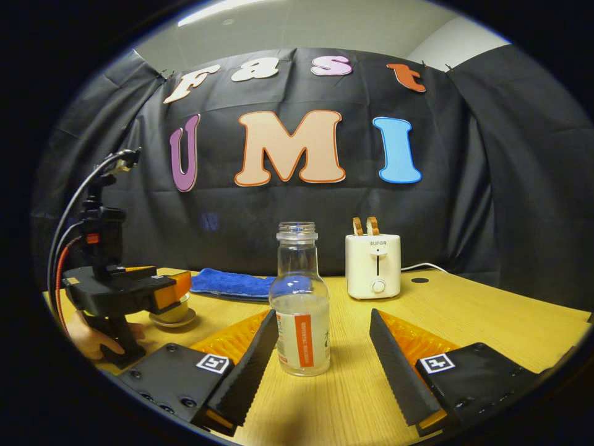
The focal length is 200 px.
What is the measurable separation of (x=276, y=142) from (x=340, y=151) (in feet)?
0.72

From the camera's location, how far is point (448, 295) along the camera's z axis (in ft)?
1.11

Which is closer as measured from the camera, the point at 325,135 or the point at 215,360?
the point at 215,360

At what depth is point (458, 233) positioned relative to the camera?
0.56 metres

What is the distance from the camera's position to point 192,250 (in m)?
0.69

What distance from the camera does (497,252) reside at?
0.49m

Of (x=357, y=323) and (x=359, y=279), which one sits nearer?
(x=357, y=323)

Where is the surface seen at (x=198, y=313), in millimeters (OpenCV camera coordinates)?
(-212, 204, 333)

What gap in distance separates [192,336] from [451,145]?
3.397ft

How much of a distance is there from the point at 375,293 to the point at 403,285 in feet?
0.53

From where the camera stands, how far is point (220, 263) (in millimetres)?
682

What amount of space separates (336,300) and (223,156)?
0.65 m

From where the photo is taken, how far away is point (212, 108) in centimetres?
66.5

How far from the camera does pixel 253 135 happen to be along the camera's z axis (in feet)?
2.09

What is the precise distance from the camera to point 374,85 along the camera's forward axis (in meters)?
0.61

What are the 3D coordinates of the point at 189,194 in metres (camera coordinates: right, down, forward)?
(-0.419, -0.126, 0.680)

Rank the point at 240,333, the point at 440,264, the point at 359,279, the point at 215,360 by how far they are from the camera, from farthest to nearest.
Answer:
1. the point at 440,264
2. the point at 359,279
3. the point at 240,333
4. the point at 215,360
